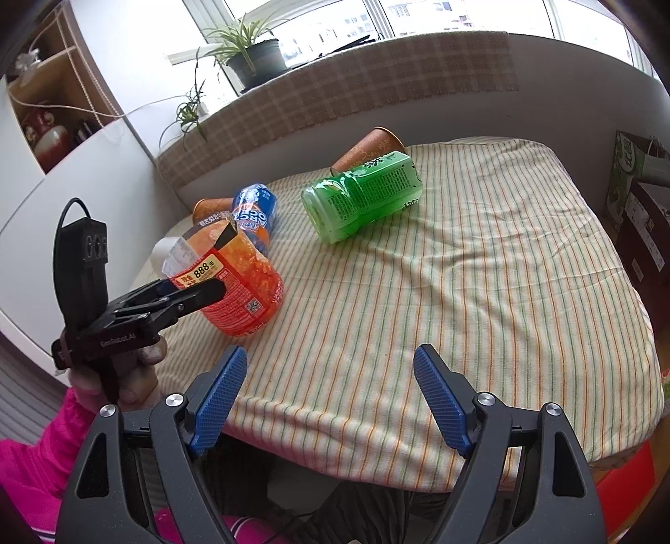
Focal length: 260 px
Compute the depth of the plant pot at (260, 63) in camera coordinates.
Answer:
Looking through the camera, the plant pot at (260, 63) is about 443 mm away.
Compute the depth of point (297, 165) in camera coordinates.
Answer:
Looking through the camera, point (297, 165) is about 544 mm away.
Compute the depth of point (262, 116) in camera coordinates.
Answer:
Looking through the camera, point (262, 116) is about 465 mm away.
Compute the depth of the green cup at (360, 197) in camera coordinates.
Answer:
Looking through the camera, the green cup at (360, 197) is about 235 mm away.
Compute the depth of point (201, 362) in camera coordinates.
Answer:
Looking through the camera, point (201, 362) is about 239 mm away.
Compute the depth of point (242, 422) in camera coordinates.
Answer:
Looking through the camera, point (242, 422) is about 175 mm away.
